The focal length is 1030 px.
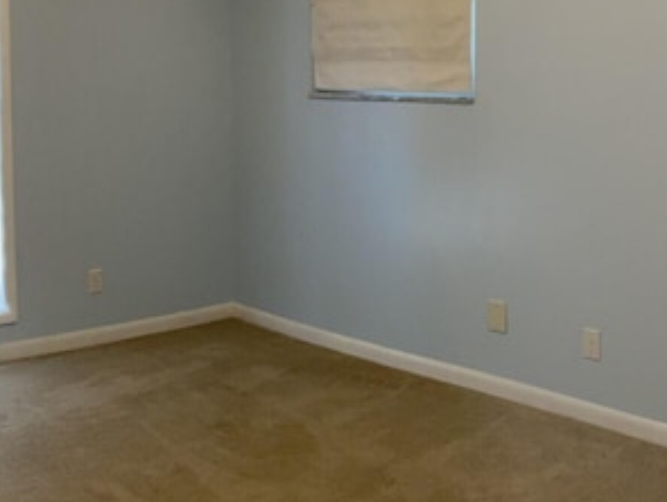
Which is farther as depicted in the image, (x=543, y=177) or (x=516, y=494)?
(x=543, y=177)

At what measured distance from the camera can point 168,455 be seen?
364 centimetres

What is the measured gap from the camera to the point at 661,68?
364 cm

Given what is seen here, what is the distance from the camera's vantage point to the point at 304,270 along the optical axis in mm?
5103

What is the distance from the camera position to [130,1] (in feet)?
16.1

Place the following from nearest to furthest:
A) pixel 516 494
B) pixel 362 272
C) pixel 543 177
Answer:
pixel 516 494
pixel 543 177
pixel 362 272

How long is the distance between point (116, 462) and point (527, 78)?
6.85 ft

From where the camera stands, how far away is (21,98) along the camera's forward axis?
4.60 m

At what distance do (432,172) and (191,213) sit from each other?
1461 mm

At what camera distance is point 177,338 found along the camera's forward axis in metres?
5.13

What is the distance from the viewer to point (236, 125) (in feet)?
17.7

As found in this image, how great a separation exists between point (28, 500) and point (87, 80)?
7.36 feet

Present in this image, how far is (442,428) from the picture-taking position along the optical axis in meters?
3.93

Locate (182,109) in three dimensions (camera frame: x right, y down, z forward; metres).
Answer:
(-0.77, -0.72, 5.19)

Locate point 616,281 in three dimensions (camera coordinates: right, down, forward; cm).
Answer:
(103, 11, 387)

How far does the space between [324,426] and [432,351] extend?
78 cm

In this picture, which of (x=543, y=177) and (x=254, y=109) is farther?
(x=254, y=109)

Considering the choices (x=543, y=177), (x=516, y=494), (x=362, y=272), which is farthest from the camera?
(x=362, y=272)

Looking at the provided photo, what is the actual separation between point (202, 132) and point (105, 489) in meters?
2.37

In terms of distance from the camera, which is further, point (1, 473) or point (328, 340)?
point (328, 340)

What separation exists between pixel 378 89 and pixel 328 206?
663mm

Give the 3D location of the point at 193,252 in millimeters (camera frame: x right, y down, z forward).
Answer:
(-727, 4, 5325)

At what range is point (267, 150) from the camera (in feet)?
17.1
